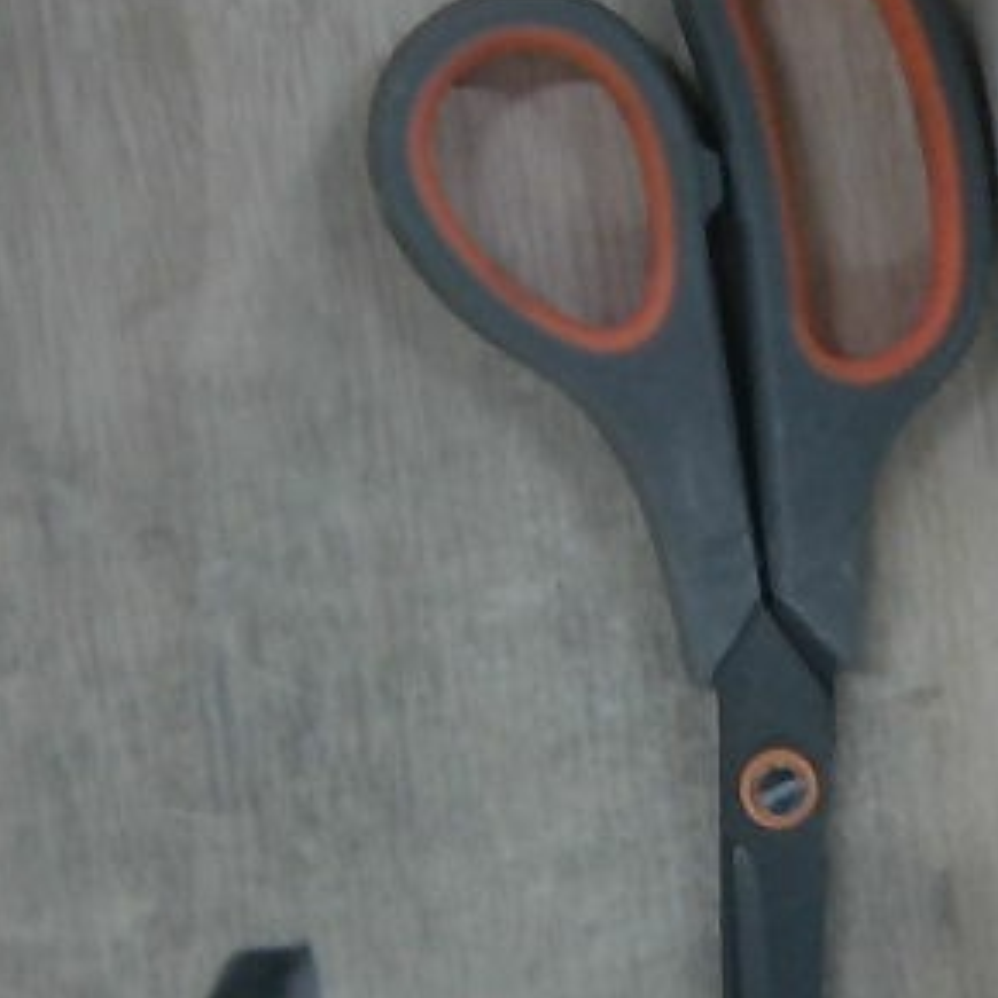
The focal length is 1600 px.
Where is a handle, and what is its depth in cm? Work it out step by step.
Position in the image: (827, 411)
Endpoints: (736, 271), (997, 229)
Size in pixels = sqrt((997 - 736)**2 + (271 - 229)**2) = 264 px
Actual size ~ 3.5 cm
Distance from the camera = focal length * actual size / size in pixels = 1600 * 3.5 / 264 = 21.2 cm
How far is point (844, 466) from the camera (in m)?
0.207
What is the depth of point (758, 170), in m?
0.205
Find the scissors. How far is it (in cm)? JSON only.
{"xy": [751, 428], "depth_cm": 20.7}
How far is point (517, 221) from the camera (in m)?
0.209
